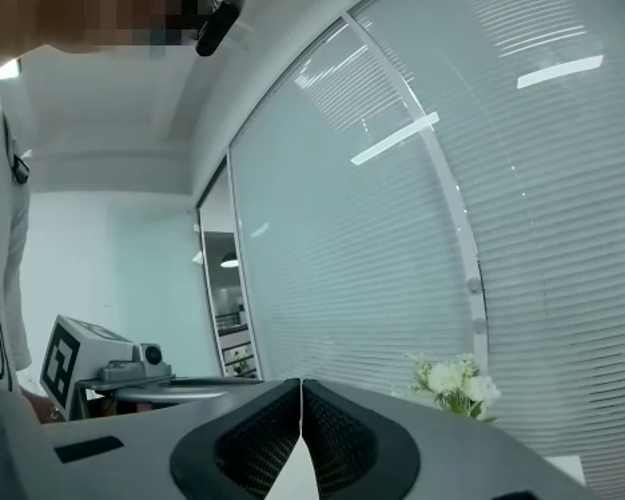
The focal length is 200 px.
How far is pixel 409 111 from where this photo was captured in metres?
0.520

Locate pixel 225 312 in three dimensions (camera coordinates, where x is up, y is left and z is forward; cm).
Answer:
(-65.6, 94.4, 196.8)

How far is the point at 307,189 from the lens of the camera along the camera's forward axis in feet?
2.626

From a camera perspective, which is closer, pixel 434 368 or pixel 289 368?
pixel 434 368

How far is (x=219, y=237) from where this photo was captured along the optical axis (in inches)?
83.96

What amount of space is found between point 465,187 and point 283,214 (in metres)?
0.688

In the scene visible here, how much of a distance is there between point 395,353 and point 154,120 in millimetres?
2847

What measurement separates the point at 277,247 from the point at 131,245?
1.489 meters

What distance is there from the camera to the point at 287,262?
34.54 inches

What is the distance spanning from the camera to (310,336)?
30.67 inches

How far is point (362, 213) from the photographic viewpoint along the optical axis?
63.7cm

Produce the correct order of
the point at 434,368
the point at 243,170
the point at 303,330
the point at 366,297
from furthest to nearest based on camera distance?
the point at 243,170, the point at 303,330, the point at 366,297, the point at 434,368

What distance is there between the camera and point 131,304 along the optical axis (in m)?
1.265

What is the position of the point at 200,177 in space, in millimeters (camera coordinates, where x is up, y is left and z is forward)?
(698, 1017, 1681)

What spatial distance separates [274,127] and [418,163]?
2.519ft

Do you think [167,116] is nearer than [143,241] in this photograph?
No

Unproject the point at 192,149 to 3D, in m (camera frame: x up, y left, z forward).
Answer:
(1.166, 1.310, 1.953)

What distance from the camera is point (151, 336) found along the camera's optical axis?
4.240 ft

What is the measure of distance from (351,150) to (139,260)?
72.71 inches

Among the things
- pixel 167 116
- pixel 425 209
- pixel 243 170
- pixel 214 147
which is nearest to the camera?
pixel 425 209

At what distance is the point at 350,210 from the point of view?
667 mm

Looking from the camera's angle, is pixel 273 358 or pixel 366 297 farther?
pixel 273 358

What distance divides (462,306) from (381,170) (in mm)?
445
